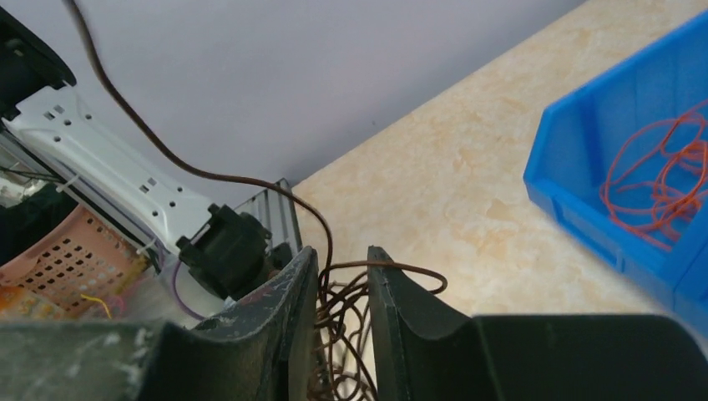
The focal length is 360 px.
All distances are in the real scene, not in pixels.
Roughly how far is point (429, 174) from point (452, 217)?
10.1 centimetres

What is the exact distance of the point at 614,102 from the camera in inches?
12.19

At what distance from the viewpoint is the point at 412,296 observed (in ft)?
0.298

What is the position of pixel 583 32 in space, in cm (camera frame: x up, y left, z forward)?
(27.2, -36.7, 57.2)

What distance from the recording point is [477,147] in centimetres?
50.1

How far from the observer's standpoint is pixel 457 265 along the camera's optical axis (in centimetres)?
37.9

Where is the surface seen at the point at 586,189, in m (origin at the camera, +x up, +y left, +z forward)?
(0.013, -0.225, 0.347)

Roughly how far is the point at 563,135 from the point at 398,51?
16.49 inches

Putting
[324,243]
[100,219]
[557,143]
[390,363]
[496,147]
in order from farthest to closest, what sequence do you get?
[100,219], [324,243], [496,147], [557,143], [390,363]

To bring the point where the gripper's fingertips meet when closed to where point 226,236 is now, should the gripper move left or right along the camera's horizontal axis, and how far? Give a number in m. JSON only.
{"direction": "left", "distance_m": 0.134}

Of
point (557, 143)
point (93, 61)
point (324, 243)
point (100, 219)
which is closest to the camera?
point (557, 143)

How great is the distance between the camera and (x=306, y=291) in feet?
0.351

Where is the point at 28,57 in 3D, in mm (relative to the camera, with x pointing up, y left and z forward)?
(135, 301, 331)

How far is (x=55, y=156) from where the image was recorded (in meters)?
0.344

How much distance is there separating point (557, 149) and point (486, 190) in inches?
4.78

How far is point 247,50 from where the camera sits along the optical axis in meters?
0.602

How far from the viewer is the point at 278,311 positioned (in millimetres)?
81

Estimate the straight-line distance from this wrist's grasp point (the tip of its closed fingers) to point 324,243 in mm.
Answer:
376

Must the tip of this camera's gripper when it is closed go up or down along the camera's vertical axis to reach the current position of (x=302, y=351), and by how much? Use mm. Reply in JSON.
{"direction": "down", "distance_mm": 21}

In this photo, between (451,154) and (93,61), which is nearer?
(451,154)

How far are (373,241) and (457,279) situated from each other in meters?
0.134

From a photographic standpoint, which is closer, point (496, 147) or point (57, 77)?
point (57, 77)

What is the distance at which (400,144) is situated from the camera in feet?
1.996

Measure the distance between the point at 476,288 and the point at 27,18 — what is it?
0.705m

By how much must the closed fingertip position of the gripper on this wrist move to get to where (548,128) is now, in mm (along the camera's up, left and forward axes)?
(85, -172, 160)

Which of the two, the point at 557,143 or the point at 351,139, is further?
the point at 351,139

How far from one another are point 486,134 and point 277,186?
0.384 meters
